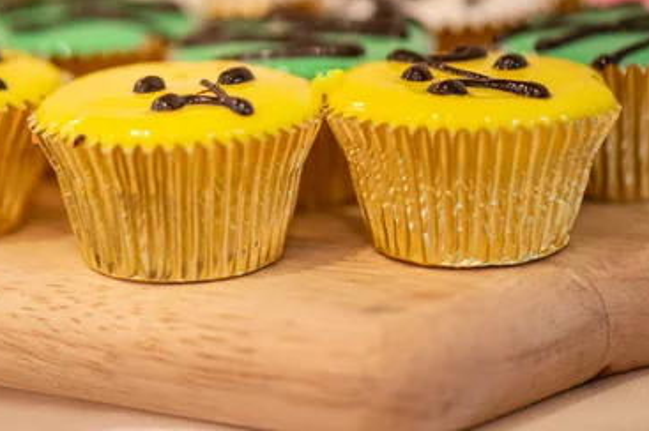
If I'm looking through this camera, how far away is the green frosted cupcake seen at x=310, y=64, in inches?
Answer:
16.9 in.
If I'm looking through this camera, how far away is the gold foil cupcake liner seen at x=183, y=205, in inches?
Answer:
15.2 in.
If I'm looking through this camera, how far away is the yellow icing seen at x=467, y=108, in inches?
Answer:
15.0 in.
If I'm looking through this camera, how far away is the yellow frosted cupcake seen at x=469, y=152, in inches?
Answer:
15.0 in.
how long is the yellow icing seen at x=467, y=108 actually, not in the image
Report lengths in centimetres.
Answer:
6.5 cm.
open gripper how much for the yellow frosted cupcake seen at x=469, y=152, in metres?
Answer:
0.055 m.
